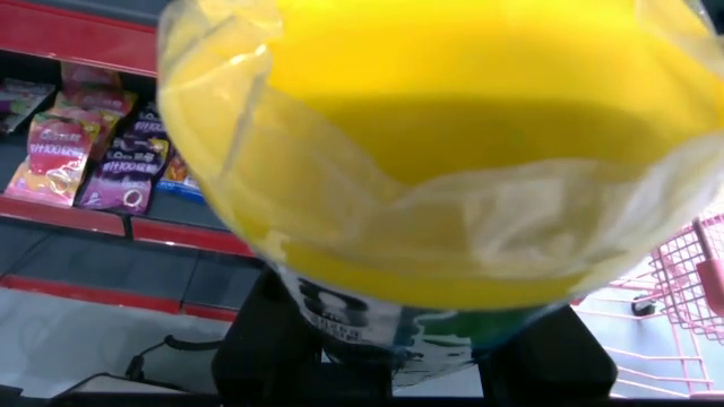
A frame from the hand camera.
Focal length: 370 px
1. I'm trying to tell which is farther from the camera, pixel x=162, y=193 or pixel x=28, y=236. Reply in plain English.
That would be pixel x=28, y=236.
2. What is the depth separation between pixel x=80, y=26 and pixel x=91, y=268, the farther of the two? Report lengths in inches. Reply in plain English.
That's about 26.6 inches.
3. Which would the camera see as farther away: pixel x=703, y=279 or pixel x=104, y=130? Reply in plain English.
I'd go with pixel x=104, y=130.
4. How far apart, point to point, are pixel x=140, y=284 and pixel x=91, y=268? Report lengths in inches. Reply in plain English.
About 5.3 inches apart.
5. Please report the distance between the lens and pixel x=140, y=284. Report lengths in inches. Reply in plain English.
It's 38.0 inches away.
